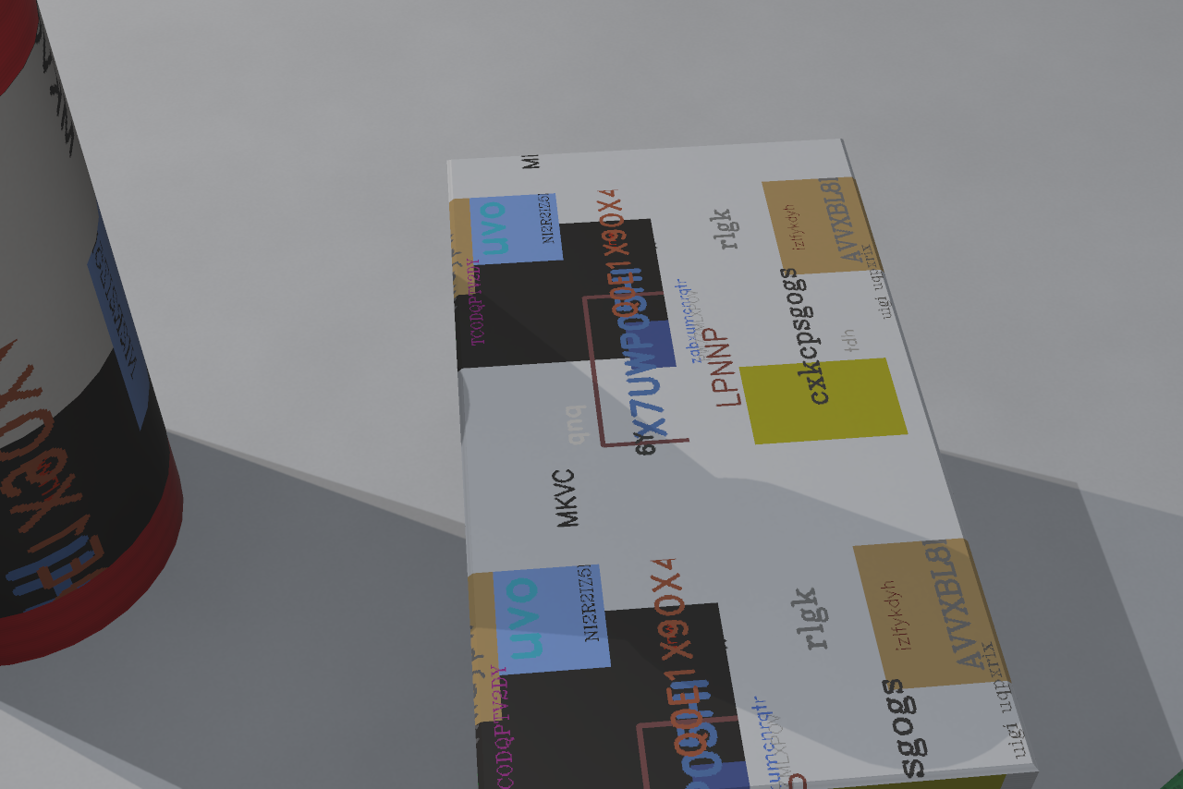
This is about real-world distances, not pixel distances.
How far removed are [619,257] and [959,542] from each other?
0.07 m

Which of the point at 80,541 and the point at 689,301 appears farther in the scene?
the point at 80,541

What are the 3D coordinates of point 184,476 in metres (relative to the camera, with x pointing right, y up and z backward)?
(-0.084, -0.017, -0.327)

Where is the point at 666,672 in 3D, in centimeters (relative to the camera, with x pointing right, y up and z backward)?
(1.0, -3.7, -20.8)

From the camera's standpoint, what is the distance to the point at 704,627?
0.21 m

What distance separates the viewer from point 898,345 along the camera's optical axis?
0.812 ft

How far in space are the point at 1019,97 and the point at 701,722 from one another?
10.27 inches

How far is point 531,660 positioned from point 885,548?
53 millimetres

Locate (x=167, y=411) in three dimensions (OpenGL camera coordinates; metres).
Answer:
(-0.091, -0.004, -0.338)

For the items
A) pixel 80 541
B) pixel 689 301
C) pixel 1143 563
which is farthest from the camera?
pixel 1143 563

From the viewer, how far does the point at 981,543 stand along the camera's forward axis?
12.48 inches

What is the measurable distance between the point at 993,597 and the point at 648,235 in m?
0.11

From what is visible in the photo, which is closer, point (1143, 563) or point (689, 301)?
point (689, 301)

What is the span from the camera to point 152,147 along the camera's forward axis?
0.40 meters

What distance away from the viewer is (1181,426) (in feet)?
1.11

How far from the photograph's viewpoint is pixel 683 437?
0.770 feet

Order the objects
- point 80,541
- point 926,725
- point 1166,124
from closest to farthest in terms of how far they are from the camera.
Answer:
point 926,725 → point 80,541 → point 1166,124

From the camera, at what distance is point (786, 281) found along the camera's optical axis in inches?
10.11

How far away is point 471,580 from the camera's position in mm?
218

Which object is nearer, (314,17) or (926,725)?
(926,725)

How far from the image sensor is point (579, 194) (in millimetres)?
271

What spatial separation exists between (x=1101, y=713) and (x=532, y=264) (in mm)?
135

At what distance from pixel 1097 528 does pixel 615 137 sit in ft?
0.51
